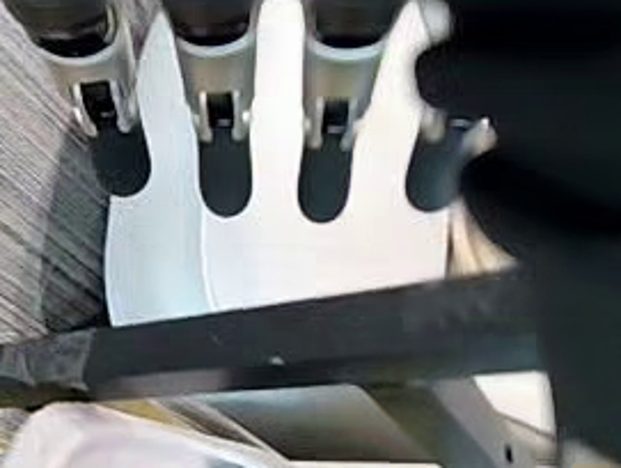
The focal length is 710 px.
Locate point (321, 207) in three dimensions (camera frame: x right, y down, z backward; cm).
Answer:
(0.2, -0.6, -17.9)

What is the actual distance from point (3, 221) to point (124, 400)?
0.53 m

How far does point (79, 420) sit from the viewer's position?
292mm

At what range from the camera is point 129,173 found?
172 millimetres

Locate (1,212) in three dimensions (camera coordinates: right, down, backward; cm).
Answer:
(-32.9, -2.0, -76.7)

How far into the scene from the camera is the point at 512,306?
0.21 m

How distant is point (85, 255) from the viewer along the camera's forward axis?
852mm

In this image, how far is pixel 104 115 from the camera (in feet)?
0.49

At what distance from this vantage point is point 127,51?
0.448 feet

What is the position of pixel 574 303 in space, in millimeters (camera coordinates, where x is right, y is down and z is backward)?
(26, 7, -68)

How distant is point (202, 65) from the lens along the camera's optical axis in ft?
0.49

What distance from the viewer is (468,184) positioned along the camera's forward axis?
0.08 meters

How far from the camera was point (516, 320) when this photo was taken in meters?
0.21
